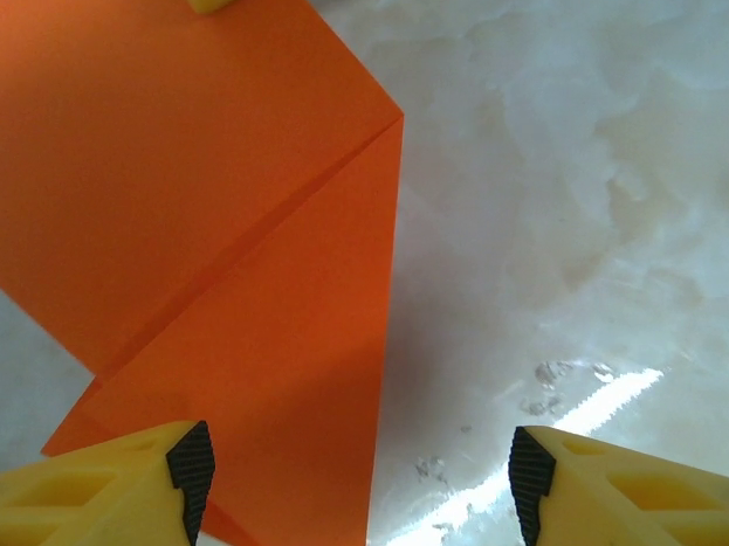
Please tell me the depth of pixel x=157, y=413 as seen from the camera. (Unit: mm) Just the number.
116
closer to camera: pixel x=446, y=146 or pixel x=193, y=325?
pixel x=193, y=325
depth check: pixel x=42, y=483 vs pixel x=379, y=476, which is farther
pixel x=379, y=476
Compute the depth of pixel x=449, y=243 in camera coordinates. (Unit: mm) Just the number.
142
